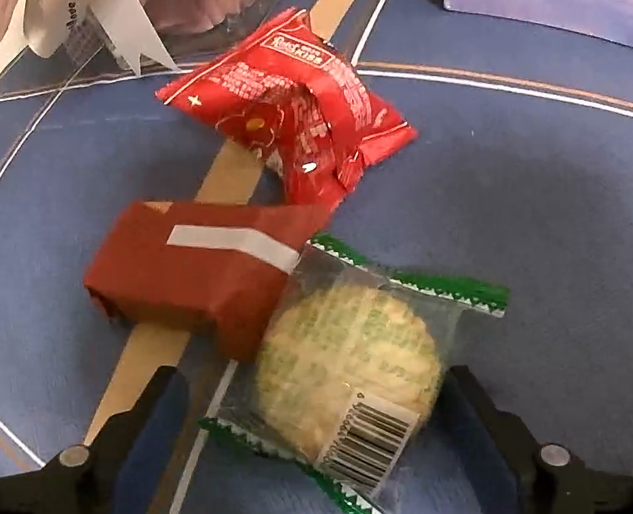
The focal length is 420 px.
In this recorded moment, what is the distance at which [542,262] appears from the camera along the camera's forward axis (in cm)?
13.2

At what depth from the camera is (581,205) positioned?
14.0 centimetres

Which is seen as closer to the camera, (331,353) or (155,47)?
(331,353)

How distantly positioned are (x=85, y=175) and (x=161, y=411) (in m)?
0.173

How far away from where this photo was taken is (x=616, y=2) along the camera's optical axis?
0.545 ft

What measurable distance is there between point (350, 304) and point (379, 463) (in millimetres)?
43

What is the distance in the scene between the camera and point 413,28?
0.217 meters

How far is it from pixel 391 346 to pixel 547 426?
0.059 metres

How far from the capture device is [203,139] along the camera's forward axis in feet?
0.649

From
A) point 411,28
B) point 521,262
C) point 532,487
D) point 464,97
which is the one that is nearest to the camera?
point 532,487

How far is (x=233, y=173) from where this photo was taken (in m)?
0.180

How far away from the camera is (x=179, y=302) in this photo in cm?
12.5

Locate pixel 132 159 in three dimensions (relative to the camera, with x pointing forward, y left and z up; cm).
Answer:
(20.3, 9.8, 5.2)

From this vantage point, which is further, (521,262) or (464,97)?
(464,97)

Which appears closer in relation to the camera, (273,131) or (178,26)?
(273,131)

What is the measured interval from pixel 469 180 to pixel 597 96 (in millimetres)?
99

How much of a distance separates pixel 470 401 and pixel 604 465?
2.32 inches

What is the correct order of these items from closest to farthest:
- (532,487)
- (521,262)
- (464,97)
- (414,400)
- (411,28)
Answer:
(532,487)
(414,400)
(521,262)
(464,97)
(411,28)

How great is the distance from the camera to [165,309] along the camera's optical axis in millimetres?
129

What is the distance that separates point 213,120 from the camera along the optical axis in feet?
0.475

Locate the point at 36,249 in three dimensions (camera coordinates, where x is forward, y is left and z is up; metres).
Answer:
(0.187, 0.150, 0.004)

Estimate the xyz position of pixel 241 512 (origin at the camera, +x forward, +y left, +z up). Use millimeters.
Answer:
(110, 23, -80)

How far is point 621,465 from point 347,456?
8.9cm
